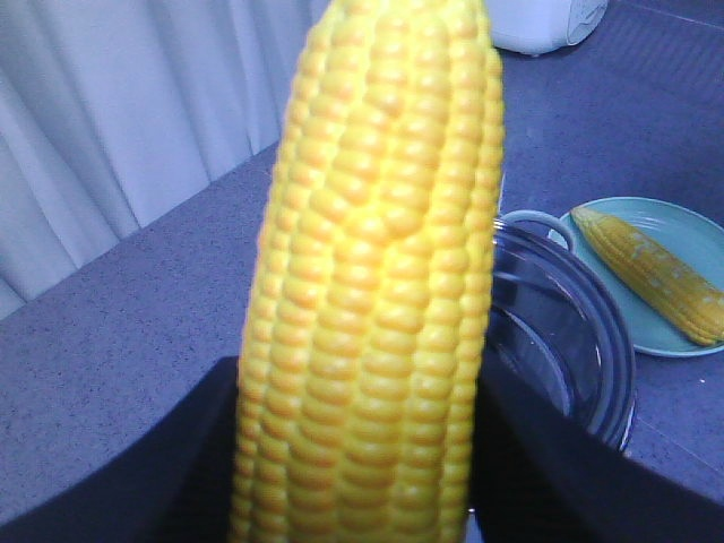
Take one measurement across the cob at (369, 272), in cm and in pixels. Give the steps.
Physical span ≈ 4.3 cm
Opposite edges: (256, 263), (493, 282)
Apparent span = √((493 − 256)² + (282 − 263)²) = 238 px
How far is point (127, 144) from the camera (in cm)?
64.3
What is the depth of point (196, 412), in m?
0.092
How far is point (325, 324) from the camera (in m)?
0.091
